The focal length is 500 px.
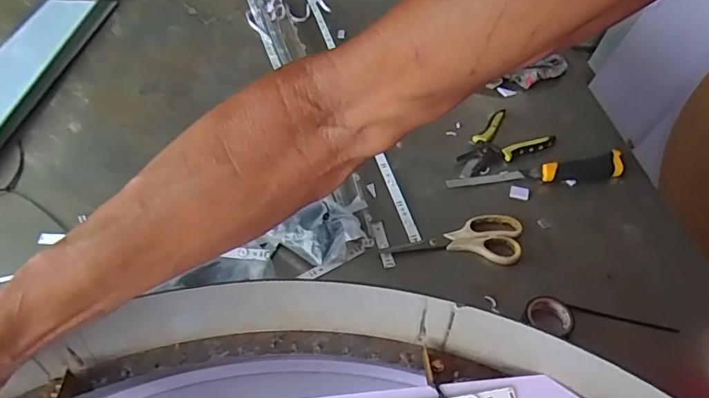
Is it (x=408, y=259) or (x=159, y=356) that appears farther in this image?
(x=408, y=259)

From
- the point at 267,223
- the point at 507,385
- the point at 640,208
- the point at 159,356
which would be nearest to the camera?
the point at 267,223

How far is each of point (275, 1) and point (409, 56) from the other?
0.941 m

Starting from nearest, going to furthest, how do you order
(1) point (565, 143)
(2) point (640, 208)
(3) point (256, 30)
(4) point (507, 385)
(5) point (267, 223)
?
(5) point (267, 223) → (4) point (507, 385) → (2) point (640, 208) → (1) point (565, 143) → (3) point (256, 30)

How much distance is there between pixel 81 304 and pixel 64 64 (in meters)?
0.835

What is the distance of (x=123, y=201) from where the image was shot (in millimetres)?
288

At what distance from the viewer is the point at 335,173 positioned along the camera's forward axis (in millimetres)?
318

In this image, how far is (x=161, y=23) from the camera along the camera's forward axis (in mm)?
1087

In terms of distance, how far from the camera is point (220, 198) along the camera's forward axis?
293 mm

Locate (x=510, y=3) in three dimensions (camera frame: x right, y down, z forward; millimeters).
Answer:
(69, -87, 224)

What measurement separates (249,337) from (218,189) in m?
0.226

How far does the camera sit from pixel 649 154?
1.954 metres

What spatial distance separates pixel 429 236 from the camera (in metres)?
0.654

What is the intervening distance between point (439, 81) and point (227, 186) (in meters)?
0.133

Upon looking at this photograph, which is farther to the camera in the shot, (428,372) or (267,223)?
(428,372)

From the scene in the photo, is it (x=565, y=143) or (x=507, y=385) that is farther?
(x=565, y=143)

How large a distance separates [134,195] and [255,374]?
0.300 m

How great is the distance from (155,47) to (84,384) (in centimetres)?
75.5

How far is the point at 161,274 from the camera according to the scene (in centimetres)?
30.3

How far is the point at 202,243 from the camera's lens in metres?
0.303

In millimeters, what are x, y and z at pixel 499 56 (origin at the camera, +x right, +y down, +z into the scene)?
(69, -68, 241)

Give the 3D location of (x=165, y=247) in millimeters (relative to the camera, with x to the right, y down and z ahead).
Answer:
(-110, 29, 295)

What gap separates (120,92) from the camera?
884 millimetres
